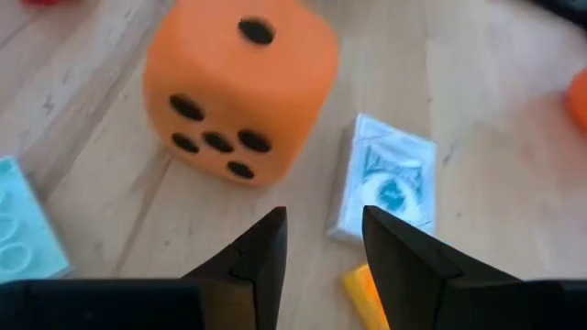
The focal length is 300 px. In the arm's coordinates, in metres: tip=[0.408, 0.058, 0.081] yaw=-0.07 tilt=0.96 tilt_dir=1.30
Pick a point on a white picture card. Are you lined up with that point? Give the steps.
White picture card: pixel (385, 187)
Spot straight below the gripper: (277, 266)
Gap right in the image ≈ 0.065 m
Gap up in the image ≈ 0.050 m
Image right, in the arm's axes = (cos(yaw), sin(yaw)) = (cos(-0.07), sin(-0.07)) = (0.998, -0.070)
Image up, in the arm's axes = (-sin(yaw), cos(yaw)) = (0.070, 0.998)
Move = gap right × image right + gap up × image up = 0.065 × (0.998, -0.070) + 0.050 × (0.070, 0.998) = (0.068, 0.045) m
Target = tip + move = (0.408, 0.058) + (0.068, 0.045) = (0.476, 0.103) m
Length of the move = √(0.068² + 0.045²) = 0.082 m
Lined up (within 0.02 m)? 0.082 ≥ 0.02, so no
